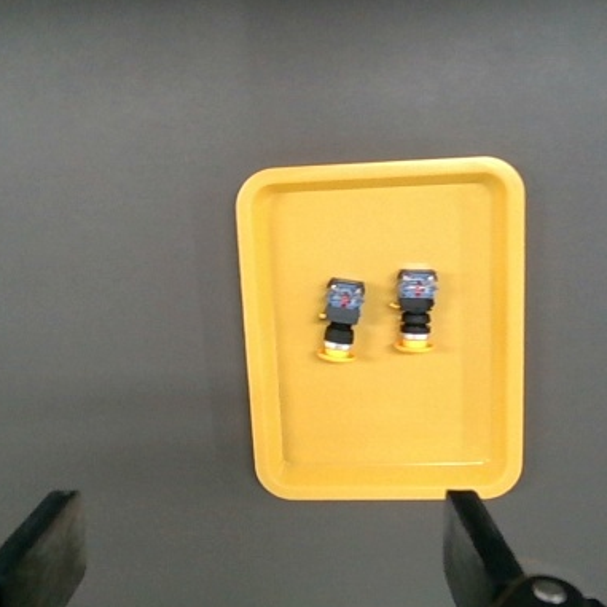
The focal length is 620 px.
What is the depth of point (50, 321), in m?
0.659
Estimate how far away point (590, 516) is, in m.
0.628
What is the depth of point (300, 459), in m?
0.651
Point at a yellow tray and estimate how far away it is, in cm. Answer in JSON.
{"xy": [389, 424], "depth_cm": 63.4}
